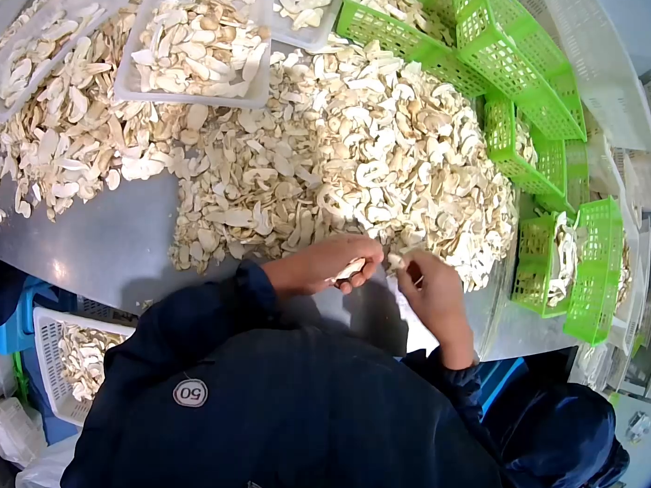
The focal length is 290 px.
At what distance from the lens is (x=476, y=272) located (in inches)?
19.76

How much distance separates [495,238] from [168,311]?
56.4 cm

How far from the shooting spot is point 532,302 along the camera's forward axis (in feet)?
1.59

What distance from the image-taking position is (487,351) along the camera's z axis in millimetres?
532

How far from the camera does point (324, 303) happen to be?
1.359 ft

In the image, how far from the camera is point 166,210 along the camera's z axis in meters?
0.34

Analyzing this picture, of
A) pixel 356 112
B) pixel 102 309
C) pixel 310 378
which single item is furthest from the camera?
pixel 102 309

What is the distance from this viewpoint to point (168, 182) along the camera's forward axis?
13.42 inches

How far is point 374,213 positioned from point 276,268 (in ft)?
0.59

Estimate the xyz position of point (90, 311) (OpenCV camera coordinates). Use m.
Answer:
(-0.836, 0.260, 0.752)

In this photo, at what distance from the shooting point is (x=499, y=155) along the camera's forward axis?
45.2 cm

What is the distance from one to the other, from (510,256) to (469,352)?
331mm

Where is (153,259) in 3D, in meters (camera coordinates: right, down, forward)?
(-0.234, 0.023, 0.341)

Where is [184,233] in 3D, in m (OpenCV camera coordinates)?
(-0.189, -0.013, 0.351)

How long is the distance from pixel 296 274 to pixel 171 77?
28.8 centimetres

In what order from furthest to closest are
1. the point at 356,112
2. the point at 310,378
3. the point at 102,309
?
the point at 102,309 → the point at 356,112 → the point at 310,378

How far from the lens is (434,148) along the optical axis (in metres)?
0.42

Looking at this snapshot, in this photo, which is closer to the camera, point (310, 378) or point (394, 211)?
point (310, 378)

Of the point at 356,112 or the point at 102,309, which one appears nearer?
the point at 356,112

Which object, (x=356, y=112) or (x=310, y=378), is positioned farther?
(x=356, y=112)

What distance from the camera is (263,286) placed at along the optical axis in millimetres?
315

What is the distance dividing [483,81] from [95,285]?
29.57 inches

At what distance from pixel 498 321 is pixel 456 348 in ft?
1.03
